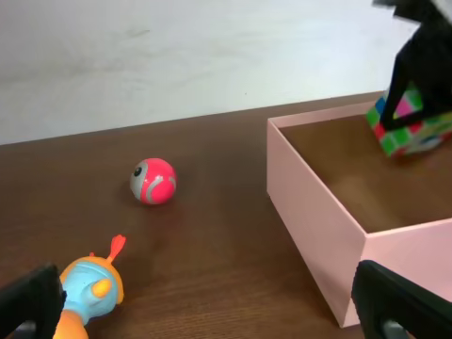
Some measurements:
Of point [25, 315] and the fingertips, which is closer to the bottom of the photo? Point [25, 315] is nearer the bottom of the photo than the fingertips.
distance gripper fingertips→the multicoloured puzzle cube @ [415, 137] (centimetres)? Distance is 28.8 centimetres.
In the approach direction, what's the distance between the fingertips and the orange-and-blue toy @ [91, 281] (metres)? 0.112 metres in the pointing direction.
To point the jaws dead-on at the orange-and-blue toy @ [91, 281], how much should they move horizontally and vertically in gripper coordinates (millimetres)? The in-plane displacement from the gripper axis to the orange-and-blue toy @ [91, 281] amounts to 97 millimetres to the left and 118 millimetres down.
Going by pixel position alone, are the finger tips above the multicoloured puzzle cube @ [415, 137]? No.
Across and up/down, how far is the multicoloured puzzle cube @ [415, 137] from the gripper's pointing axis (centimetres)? To center the multicoloured puzzle cube @ [415, 137] on the tool axis, the gripper moves 19.8 centimetres to the right and 2.9 centimetres down.
